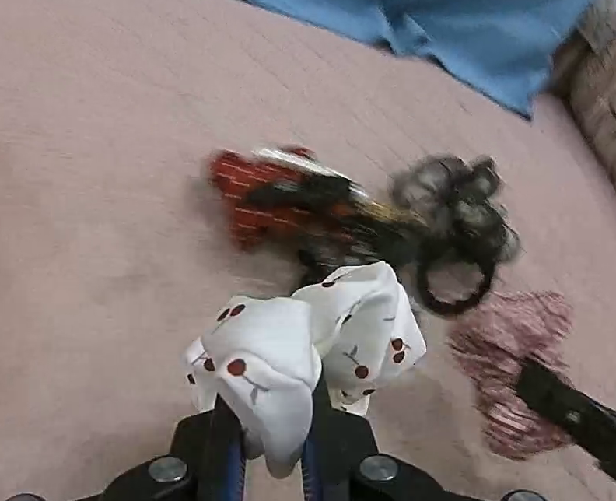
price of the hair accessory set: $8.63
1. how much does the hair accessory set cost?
$8.63
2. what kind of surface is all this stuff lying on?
a plain pale pinkish surface
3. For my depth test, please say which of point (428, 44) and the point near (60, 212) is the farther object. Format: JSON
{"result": "point (428, 44)"}
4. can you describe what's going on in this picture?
a black gripper is holding a piece of white fabric with a cherry print, over a pale pinkish surface. behind it is a blurry pile of hair accessory-looking things in red, black and other colours, with a crinkled pink one off to the right. some blue cloth shows at the top, and another dark gripper-like part pokes in from the right.
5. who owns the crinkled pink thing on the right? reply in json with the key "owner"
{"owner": "can't tell from the photo"}
